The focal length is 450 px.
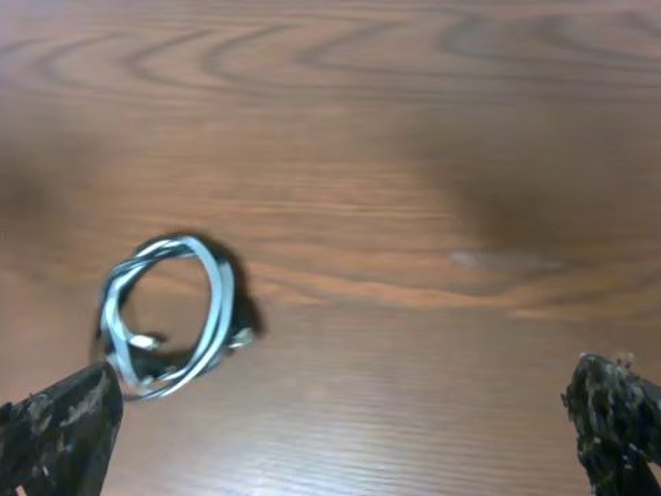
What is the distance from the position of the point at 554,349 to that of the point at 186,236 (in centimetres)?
32.2

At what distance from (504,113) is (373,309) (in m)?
0.209

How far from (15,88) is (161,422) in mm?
415

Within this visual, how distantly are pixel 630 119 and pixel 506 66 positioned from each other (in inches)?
4.49

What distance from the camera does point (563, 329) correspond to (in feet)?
1.092

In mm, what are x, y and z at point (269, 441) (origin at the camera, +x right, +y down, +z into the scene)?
(-47, 150, 347)

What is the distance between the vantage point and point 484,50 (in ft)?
1.364

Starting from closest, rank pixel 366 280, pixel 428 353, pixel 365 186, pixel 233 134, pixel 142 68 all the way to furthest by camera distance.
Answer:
pixel 428 353, pixel 366 280, pixel 365 186, pixel 233 134, pixel 142 68

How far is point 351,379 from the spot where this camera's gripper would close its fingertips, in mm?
264

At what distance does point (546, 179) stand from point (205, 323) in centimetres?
31.1

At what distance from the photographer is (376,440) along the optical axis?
1.094 ft

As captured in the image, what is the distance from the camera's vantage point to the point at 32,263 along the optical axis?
43.2 cm

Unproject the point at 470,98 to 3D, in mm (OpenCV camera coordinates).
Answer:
(127, -136, 403)

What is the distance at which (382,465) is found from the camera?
32.8 cm

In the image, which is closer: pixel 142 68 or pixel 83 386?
pixel 83 386

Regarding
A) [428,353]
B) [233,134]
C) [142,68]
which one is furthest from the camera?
[142,68]

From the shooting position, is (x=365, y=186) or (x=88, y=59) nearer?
(x=365, y=186)

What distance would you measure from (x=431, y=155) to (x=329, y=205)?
0.101 meters

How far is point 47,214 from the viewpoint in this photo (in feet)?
1.466

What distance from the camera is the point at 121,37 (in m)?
0.501

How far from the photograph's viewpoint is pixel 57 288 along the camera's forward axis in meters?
0.419

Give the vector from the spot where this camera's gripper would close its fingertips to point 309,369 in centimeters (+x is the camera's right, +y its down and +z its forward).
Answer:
(-1.8, 6.3, 26.2)

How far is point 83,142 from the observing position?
46.6cm

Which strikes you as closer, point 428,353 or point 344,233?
point 428,353

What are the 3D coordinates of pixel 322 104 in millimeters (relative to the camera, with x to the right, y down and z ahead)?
(-7, -138, 429)

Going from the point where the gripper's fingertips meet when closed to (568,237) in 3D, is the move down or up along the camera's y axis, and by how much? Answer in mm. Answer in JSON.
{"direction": "up", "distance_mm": 43}

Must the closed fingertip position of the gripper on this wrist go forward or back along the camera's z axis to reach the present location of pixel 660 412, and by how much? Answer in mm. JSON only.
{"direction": "back", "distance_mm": 24}
